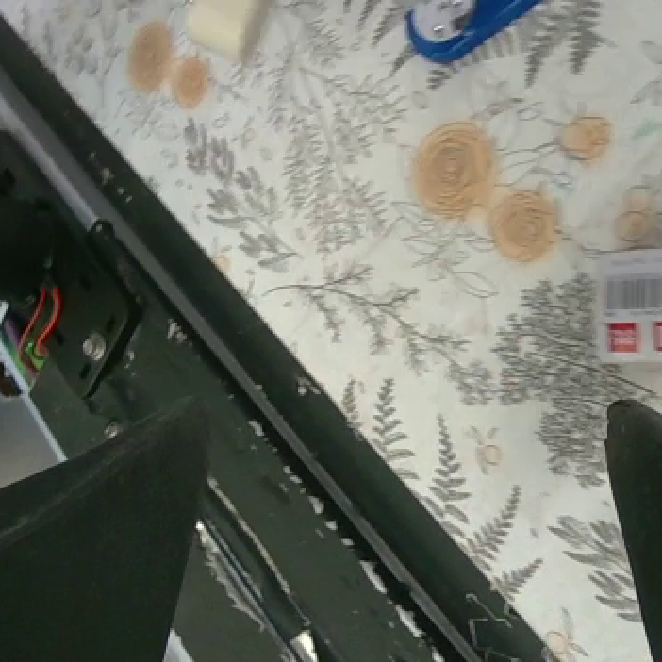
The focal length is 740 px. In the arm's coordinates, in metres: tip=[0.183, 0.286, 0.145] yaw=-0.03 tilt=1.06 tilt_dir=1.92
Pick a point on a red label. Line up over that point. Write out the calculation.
Red label: at (623, 334)
Where the gripper would land: (624, 400)
Error right in the picture ≈ 0.006 m
Error up in the picture ≈ 0.022 m
Picture right, in the arm's axes = (cos(yaw), sin(yaw)) = (cos(-0.03), sin(-0.03)) = (1.000, -0.030)
Picture up, in the arm's axes = (-sin(yaw), cos(yaw)) = (0.030, 1.000)
Move = error right × picture right + error up × picture up = 0.006 × (1.000, -0.030) + 0.022 × (0.030, 1.000) = (0.007, 0.022) m
Target = tip + move = (0.183, 0.286) + (0.007, 0.022) = (0.190, 0.308) m
Length of the move = √(0.007² + 0.022²) = 0.023 m
Lined up to begin with (within 0.02 m)? 0.023 ≥ 0.02, so no
